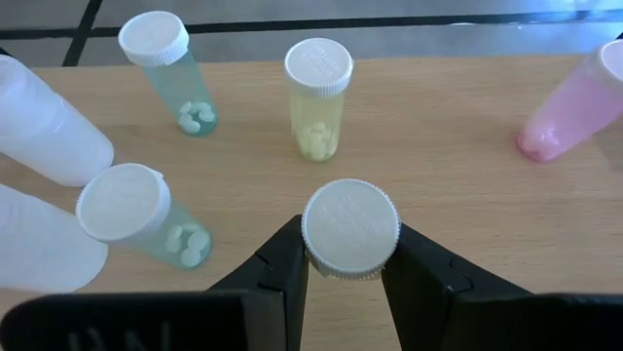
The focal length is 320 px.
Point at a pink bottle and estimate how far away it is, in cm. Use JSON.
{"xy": [582, 106], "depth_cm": 13.9}
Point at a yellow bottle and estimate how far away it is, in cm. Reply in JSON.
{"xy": [318, 61], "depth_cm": 12.4}
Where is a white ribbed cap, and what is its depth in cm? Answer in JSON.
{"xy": [351, 219], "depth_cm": 8.7}
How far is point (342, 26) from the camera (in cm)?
162.0
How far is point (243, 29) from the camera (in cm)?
163.7
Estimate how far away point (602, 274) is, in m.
0.146
